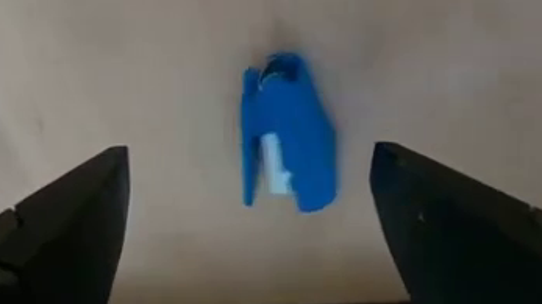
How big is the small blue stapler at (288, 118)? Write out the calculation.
Real size ≈ 3.6 cm
Edge pixels: (288, 53), (288, 194)
Apparent size = 194 - 53 = 141 px
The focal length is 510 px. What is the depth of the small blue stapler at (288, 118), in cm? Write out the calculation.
Depth = focal length × real size / apparent size = 510 × 3.6 / 141 = 13.0 cm
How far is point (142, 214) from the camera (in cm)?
16.8
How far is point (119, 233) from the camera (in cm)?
9.7
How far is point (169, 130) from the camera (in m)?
0.15
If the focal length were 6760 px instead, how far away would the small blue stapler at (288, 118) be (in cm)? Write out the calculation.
Depth = focal length × real size / apparent size = 6760 × 3.6 / 141 = 172.6 cm
